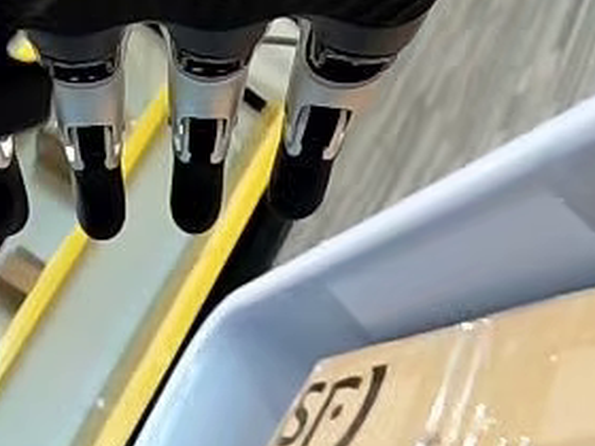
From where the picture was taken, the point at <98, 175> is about 7 inches away.
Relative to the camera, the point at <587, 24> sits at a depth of 40 inches.
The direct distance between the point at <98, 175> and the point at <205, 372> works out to 10 inches.
